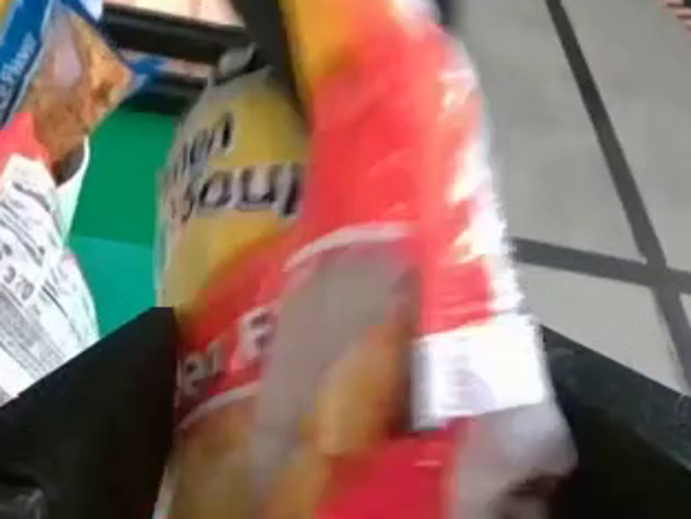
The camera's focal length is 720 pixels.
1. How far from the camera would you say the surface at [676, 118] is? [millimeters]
2250
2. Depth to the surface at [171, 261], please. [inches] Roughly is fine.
4
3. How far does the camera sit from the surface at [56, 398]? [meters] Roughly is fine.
0.07
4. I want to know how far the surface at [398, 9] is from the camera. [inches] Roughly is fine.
3
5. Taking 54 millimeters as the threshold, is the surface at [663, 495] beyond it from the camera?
Yes.
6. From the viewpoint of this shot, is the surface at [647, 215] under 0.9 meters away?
No.
